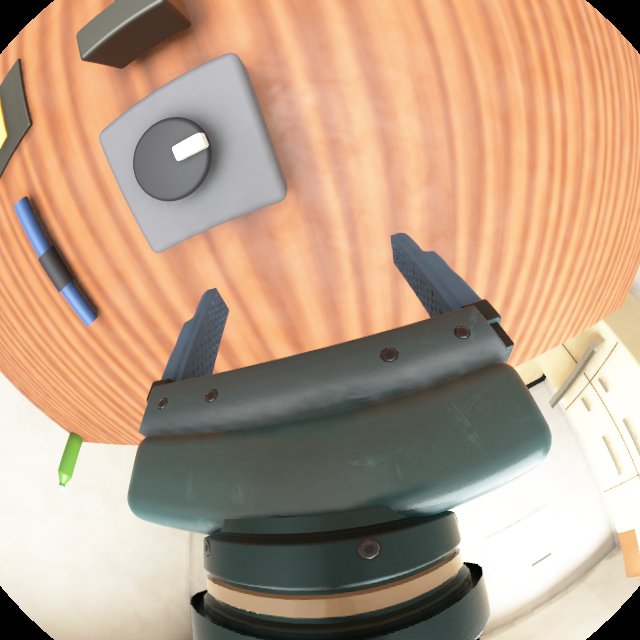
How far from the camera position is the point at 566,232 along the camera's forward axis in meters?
0.259

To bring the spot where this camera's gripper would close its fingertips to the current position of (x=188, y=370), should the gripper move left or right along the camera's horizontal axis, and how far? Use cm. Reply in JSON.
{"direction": "left", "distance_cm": 4.9}

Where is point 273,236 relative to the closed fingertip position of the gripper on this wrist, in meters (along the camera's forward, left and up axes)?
(0.102, 0.039, 0.060)

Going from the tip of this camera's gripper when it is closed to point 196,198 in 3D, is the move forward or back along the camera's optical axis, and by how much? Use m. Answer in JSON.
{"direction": "forward", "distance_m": 0.021}

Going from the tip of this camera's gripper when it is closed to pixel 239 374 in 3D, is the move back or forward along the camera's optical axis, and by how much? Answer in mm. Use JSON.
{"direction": "back", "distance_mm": 81}

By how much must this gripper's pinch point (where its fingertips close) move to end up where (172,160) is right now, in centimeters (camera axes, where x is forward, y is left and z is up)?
(-2.0, 9.4, 8.4)

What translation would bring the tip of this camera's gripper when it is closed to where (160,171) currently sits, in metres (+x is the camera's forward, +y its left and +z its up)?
(-0.017, 0.105, 0.079)

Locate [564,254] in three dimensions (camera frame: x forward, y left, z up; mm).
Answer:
(287, -441, 118)

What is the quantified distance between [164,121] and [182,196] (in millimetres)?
61

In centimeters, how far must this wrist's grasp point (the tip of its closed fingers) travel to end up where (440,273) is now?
8.1

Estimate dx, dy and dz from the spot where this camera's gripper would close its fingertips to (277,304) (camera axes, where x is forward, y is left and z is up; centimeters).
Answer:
(15.9, 4.3, -0.9)

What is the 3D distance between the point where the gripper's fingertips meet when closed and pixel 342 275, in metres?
0.148

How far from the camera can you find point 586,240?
267 mm

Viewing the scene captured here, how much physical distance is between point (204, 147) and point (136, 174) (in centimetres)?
6.2

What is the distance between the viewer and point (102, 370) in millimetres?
362

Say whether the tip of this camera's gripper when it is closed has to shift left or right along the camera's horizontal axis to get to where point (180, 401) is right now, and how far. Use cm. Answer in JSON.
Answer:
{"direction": "left", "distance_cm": 3.3}

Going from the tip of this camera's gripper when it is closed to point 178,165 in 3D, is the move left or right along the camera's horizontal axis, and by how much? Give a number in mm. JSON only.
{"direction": "left", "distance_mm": 90}

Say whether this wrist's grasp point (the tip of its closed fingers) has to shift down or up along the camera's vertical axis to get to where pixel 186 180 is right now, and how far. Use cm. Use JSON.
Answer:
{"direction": "up", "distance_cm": 7.1}

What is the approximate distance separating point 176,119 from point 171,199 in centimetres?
6.1

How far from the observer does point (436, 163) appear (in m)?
0.209
